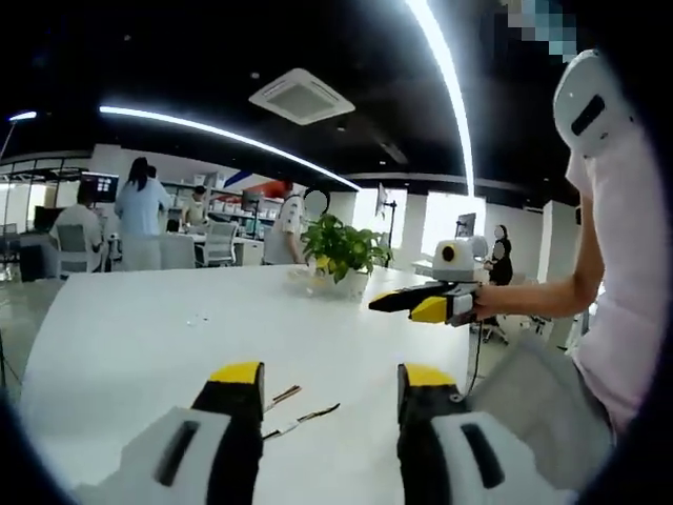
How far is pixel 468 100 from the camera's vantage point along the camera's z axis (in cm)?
188.4

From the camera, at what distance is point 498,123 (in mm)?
2061

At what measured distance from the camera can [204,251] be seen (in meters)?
2.552

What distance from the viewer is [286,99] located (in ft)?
7.066

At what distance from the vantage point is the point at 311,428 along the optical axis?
23.5 cm

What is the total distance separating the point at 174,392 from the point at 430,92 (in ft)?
10.894

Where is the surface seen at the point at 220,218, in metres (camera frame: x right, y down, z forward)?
(-2.761, -1.033, 4.737)

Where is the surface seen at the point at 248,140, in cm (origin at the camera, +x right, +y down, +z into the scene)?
(-171.4, -239.1, 366.7)

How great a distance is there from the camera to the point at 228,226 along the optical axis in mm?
2749

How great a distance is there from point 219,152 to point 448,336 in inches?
229.83

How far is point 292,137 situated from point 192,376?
4.654m

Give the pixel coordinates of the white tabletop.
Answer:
[136, 325]

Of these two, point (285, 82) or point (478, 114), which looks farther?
point (478, 114)

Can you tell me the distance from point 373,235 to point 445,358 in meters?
0.536

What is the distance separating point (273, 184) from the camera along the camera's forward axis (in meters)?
5.898

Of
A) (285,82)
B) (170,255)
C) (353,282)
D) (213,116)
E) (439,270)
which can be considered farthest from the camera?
(213,116)

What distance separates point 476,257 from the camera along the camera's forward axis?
0.265m

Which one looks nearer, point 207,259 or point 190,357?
point 190,357
